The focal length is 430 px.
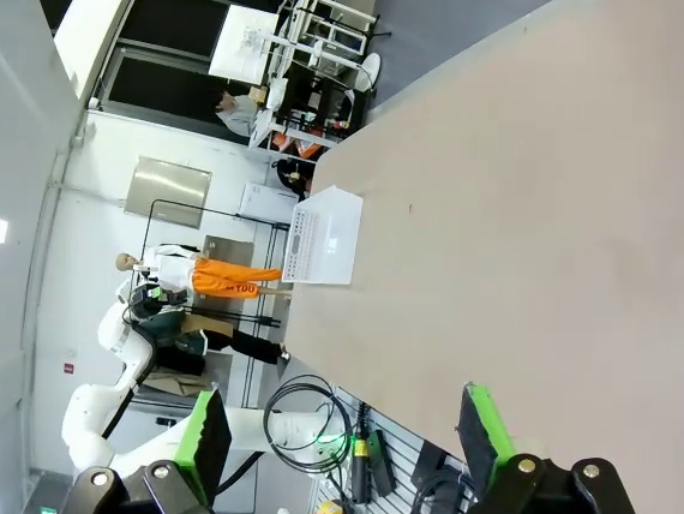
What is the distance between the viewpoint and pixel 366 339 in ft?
2.668

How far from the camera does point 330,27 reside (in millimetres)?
3382

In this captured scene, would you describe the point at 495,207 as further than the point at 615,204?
Yes

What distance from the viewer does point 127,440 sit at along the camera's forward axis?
12.313 feet

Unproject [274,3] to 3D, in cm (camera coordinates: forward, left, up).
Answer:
(445.0, 79.2, 295.7)

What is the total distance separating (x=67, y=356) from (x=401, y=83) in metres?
3.960

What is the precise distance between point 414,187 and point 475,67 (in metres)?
0.235

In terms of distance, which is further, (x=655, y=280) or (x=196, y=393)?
(x=196, y=393)

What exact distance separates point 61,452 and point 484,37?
16.924ft

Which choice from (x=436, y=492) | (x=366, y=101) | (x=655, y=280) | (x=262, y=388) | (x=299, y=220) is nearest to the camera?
(x=655, y=280)

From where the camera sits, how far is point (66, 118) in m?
3.527

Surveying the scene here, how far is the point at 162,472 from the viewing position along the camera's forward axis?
99mm

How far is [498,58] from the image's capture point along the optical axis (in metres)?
0.591

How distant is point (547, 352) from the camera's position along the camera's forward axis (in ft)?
1.414

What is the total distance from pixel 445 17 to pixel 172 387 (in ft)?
12.443

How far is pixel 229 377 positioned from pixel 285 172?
84.47 inches

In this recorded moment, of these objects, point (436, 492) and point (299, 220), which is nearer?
point (436, 492)

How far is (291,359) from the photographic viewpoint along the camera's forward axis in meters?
3.805

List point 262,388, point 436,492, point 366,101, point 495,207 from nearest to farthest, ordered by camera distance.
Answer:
point 495,207 → point 436,492 → point 366,101 → point 262,388

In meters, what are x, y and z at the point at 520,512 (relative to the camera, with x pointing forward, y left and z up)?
(0.084, -0.042, -0.060)

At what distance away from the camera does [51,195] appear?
361.8 centimetres

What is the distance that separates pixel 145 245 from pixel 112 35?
92.51 inches

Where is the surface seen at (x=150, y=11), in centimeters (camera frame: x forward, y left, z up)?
(406.9, 216.6, 279.4)
